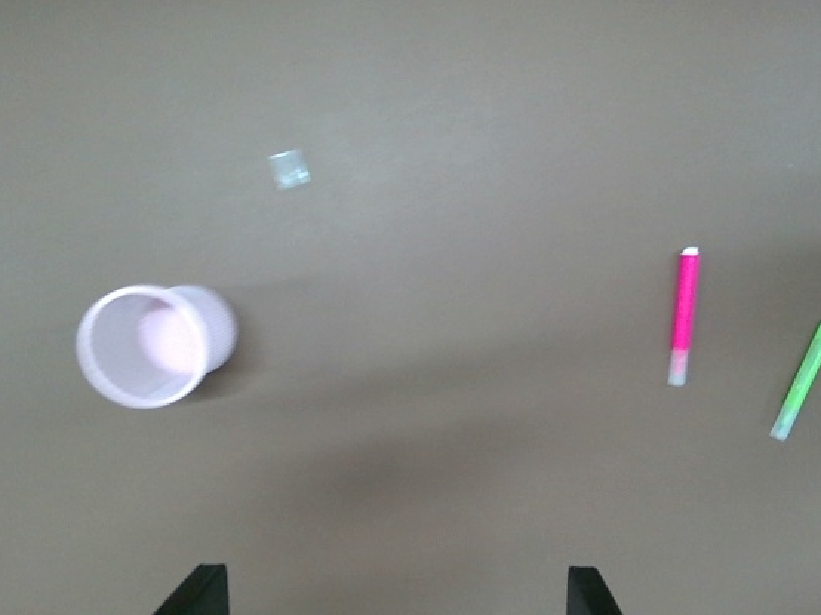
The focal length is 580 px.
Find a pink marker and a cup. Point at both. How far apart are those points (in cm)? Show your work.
Pink marker: at (685, 314), depth ≈ 54.8 cm
Cup: at (150, 344), depth ≈ 50.9 cm
Gap across the image ≈ 49.4 cm
Depth gap = 54.8 - 50.9 = 3.9 cm
Total distance = sqrt(gap across the image^2 + depth gap^2) = sqrt(49.4^2 + 3.9^2) = 49.6 cm
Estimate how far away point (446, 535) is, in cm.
57.7
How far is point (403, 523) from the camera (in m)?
0.570
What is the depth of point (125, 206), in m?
0.490
